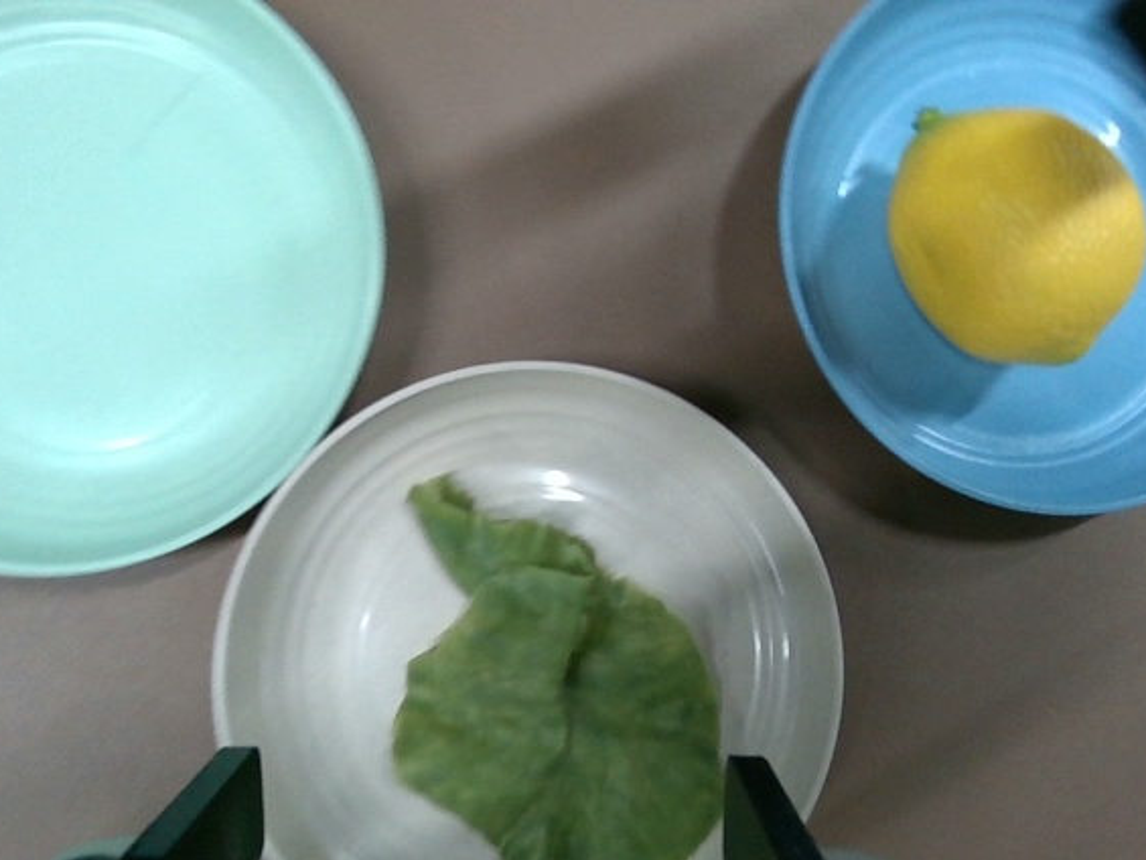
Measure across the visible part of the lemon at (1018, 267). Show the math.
Physical size ≈ 7.3 cm
Opposite edges: (1018, 108), (1018, 362)
Size in pixels = 362 − 108 = 254 px
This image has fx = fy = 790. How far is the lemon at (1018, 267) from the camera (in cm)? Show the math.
Depth = focal length × physical size ÷ size in pixels = 790 × 7.3 ÷ 254 = 22.7 cm
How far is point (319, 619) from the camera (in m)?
0.258
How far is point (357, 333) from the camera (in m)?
0.246
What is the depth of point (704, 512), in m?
0.265
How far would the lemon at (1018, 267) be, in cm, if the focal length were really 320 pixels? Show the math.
Depth = focal length × physical size ÷ size in pixels = 320 × 7.3 ÷ 254 = 9.2 cm
